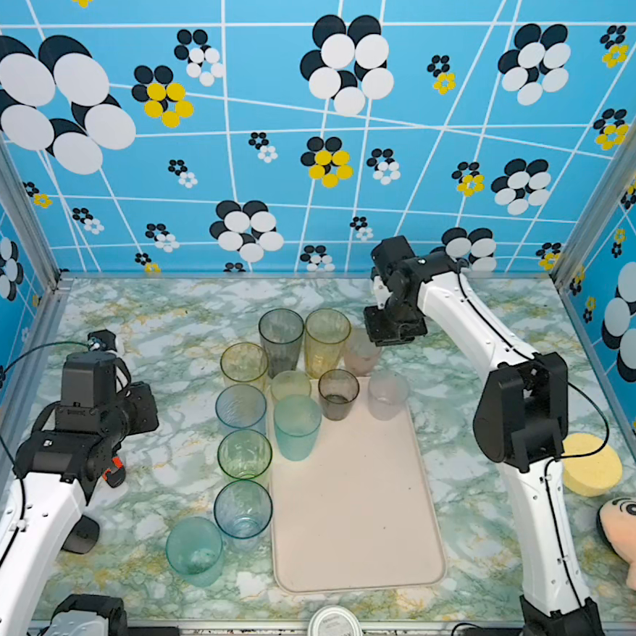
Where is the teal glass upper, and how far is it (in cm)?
(299, 421), 93.9 cm
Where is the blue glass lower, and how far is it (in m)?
(242, 514), 0.860 m
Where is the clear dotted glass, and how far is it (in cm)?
(386, 392), 100.9 cm
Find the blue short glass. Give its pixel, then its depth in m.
(238, 406), 0.929 m
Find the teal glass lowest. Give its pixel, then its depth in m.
(195, 549), 0.843 m
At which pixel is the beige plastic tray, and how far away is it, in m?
(346, 516), 0.877 m
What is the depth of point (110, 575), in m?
0.826
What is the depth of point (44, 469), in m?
0.531
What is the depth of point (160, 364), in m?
1.078
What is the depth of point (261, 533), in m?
0.737
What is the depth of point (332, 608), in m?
0.724
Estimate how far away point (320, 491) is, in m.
0.908
